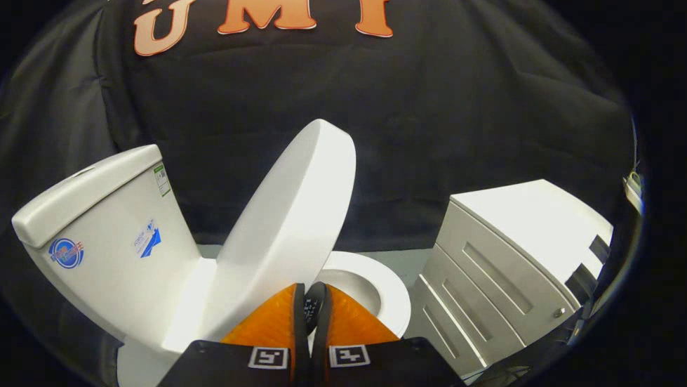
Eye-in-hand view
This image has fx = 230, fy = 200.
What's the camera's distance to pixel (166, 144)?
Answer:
33.7 in
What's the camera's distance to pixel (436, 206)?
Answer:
49.7 in
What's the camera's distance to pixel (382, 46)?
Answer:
31.5 in
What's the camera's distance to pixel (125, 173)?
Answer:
10.3 in
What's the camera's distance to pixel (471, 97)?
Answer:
38.1 in
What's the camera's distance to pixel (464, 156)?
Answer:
44.4 in
